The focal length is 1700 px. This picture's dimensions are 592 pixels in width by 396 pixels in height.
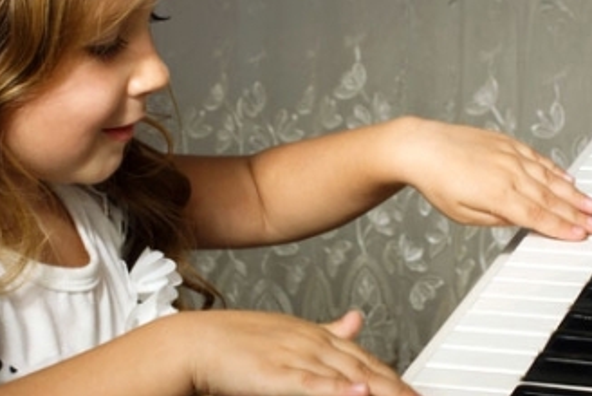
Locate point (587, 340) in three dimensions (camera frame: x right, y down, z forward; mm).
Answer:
(174, 85, 1015)

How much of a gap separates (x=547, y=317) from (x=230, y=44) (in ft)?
5.36

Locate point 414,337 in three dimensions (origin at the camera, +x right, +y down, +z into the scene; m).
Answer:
(0.19, 0.22, 2.69)

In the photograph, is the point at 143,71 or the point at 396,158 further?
the point at 396,158

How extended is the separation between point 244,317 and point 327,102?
1.68 metres

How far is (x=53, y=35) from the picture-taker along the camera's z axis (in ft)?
3.80

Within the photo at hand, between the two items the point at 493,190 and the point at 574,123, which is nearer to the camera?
the point at 493,190

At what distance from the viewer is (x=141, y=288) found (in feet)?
4.35

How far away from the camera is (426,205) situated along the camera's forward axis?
260 centimetres

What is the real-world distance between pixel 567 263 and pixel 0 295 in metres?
0.39

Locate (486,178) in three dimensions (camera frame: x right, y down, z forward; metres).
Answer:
(0.14, -0.02, 1.29)

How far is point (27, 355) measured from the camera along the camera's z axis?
1.21 m

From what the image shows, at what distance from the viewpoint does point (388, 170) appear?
1.41 meters

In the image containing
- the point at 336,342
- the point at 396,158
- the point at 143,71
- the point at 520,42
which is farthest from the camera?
the point at 520,42

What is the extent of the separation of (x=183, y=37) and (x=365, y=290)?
49cm

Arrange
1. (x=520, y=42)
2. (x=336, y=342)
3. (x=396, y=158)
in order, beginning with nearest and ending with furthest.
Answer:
1. (x=336, y=342)
2. (x=396, y=158)
3. (x=520, y=42)

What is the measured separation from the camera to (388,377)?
90cm

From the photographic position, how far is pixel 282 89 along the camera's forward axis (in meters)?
2.65

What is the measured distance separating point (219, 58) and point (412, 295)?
1.57 feet

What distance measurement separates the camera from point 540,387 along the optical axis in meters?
0.96

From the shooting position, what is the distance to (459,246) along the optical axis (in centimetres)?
262

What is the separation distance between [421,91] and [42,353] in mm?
1414

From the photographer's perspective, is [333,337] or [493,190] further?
[493,190]
